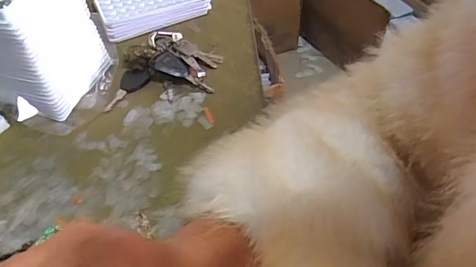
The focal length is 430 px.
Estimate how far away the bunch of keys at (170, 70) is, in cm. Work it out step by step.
Opposite edges: (104, 111), (222, 58)
True size ~ 13.9 cm
Size in pixels = sqrt((222 - 104)**2 + (111 - 58)**2) = 129 px
Distance from the camera = focal length * true size / size in pixels = 430 * 13.9 / 129 = 46.3 cm
